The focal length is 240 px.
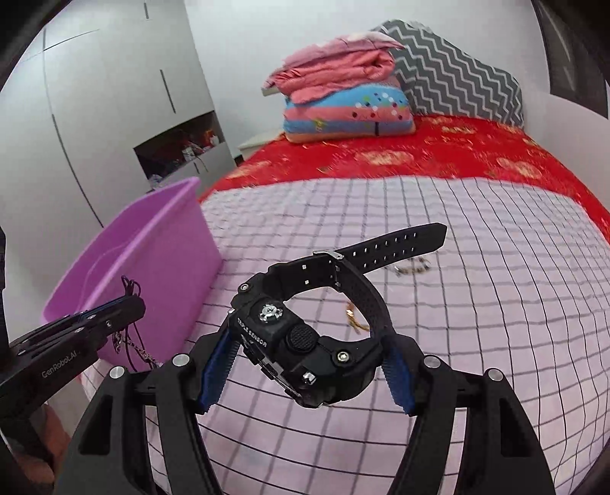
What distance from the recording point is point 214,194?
2.623 feet

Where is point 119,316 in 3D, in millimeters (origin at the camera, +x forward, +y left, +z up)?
(121, 129, -40)

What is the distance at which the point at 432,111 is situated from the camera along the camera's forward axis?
3.919ft

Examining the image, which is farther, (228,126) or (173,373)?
(228,126)

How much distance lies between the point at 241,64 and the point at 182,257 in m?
2.135

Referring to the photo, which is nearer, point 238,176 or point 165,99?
point 238,176

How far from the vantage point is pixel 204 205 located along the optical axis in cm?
74.1

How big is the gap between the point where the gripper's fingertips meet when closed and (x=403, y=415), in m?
0.182

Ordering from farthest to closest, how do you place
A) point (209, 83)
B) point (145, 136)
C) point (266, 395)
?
1. point (209, 83)
2. point (145, 136)
3. point (266, 395)

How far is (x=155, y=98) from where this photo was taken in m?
1.239

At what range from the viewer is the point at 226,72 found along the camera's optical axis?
5.141 feet

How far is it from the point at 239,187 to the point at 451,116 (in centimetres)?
144.6

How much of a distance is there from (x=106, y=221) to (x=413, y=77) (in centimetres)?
225.0

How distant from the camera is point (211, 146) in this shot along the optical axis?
2038mm

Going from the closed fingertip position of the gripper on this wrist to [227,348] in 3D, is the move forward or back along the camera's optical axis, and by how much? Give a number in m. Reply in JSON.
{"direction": "back", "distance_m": 0.042}

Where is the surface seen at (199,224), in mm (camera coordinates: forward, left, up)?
(383, 189, 63)

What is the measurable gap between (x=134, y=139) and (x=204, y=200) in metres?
1.178

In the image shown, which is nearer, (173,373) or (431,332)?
(173,373)

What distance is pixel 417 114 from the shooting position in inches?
49.36

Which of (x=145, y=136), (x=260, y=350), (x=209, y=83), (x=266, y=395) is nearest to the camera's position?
(x=260, y=350)

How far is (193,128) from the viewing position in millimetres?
2006

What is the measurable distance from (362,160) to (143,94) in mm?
1761

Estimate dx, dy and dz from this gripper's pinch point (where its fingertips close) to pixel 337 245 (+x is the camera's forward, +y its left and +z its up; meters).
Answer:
(0.304, -0.056, 0.062)

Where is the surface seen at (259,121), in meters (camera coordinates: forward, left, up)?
(1.894, 0.446, 1.300)

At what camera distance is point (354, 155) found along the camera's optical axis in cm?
81.3

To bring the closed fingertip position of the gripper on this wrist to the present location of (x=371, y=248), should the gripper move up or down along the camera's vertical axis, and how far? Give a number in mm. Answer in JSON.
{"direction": "up", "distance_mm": 43}

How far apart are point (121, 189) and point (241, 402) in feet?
5.473
